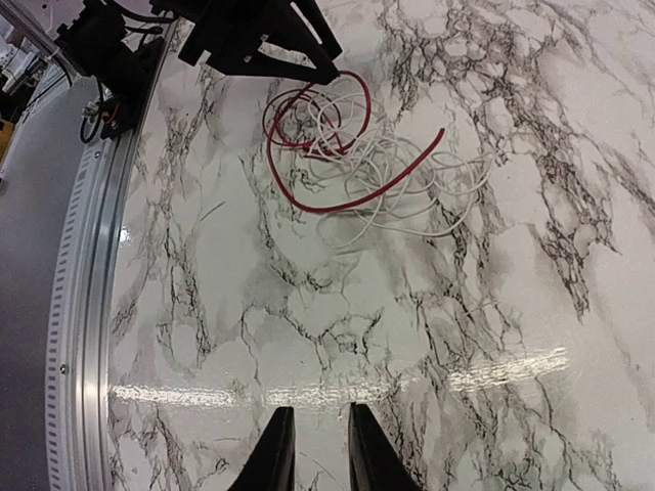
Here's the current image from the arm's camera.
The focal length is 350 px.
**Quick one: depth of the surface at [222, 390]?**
235 mm.

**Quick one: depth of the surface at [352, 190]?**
260 mm.

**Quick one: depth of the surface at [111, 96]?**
450 mm.

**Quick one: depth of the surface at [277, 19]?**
184 mm.

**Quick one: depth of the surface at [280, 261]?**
257 mm.

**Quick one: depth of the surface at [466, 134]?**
247 mm.

